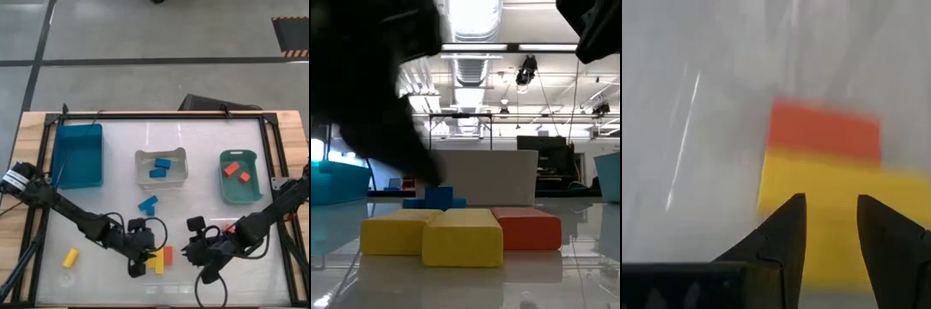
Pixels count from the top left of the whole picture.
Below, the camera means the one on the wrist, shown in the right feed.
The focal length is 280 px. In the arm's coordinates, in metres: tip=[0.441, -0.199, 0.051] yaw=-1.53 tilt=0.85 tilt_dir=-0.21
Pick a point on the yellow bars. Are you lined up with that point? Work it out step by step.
Yellow bars: at (839, 197)
Where the gripper would land if lowered vertically: (809, 224)
Offset right in the picture ≈ 0.017 m
Offset up in the picture ≈ 0.015 m
Picture right, in the arm's axes = (cos(yaw), sin(yaw)) = (cos(-1.53), sin(-1.53)) = (0.041, -0.999)
Picture up, in the arm's axes = (-sin(yaw), cos(yaw)) = (0.999, 0.041)
Move = offset right × picture right + offset up × picture up = 0.017 × (0.041, -0.999) + 0.015 × (0.999, 0.041) = (0.016, -0.016) m
Target = tip + move = (0.441, -0.199) + (0.016, -0.016) = (0.457, -0.215) m
Distance to move = √(0.016² + (-0.016)²) = 0.023 m
Lined up (within 0.02 m)? 0.023 ≥ 0.02, so no
